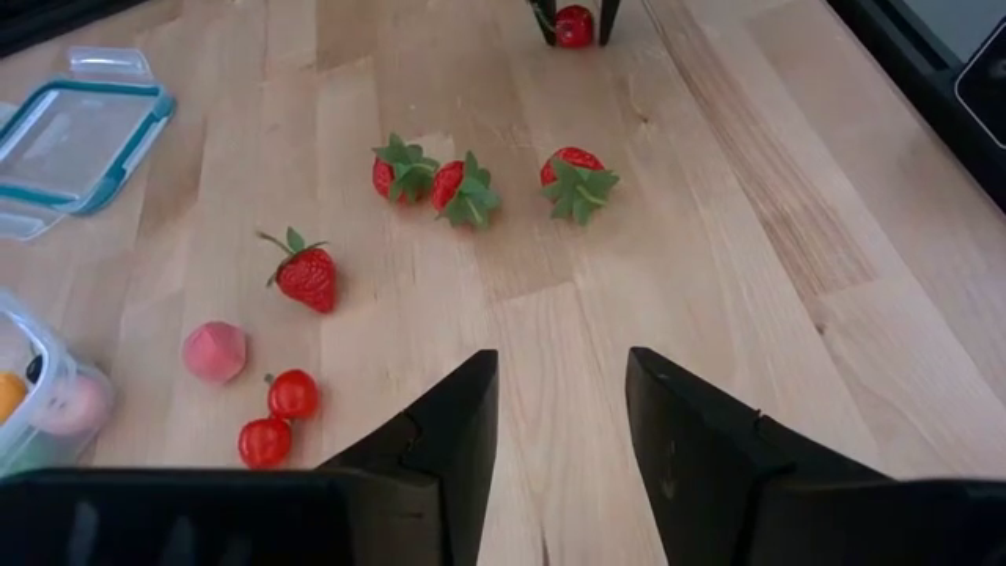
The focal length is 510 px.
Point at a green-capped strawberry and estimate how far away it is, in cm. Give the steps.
Location: (466, 198)
Opposite edges: (446, 164), (482, 227)
Size in pixels = sqrt((482 - 446)^2 + (227 - 164)^2) = 73 px
True size: about 3.8 cm
Distance from the camera = focal length * true size / size in pixels = 510 * 3.8 / 73 = 26.5 cm
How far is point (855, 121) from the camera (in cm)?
26.0
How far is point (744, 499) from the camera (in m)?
0.059
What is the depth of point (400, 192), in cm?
28.6
